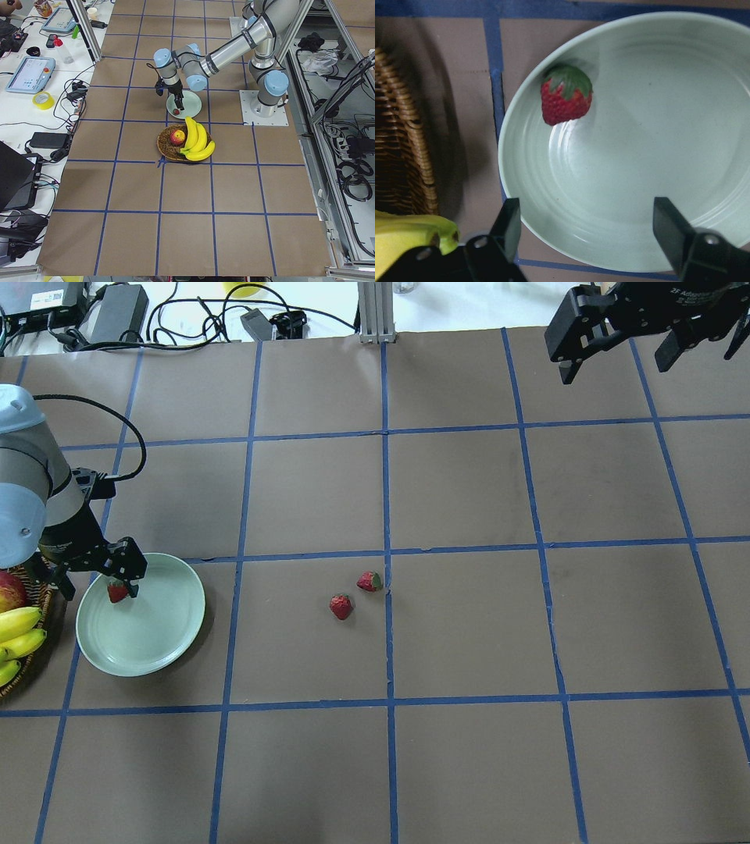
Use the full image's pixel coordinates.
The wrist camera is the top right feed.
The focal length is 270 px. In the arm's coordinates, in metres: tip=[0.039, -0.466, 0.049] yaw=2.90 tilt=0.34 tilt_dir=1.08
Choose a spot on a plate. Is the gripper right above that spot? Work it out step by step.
Plate: pixel (656, 147)
Spot straight below the gripper: (589, 160)
Offset right in the image ≈ 0.046 m
Offset up in the image ≈ 0.012 m
Image right, in the arm's axes = (cos(yaw), sin(yaw)) = (cos(2.90), sin(2.90)) = (-0.971, 0.239)
Image up, in the arm's axes = (-sin(yaw), cos(yaw)) = (-0.239, -0.971)
Move = offset right * image right + offset up * image up = 0.046 * (-0.971, 0.239) + 0.012 * (-0.239, -0.971) = (-0.048, -0.001) m
New position = tip + move = (0.039, -0.466) + (-0.048, -0.001) = (-0.009, -0.467) m
Length of the move = sqrt((-0.048)^2 + (-0.001)^2) = 0.048 m
Lined up (within 0.02 m)? 0.048 >= 0.02, so no
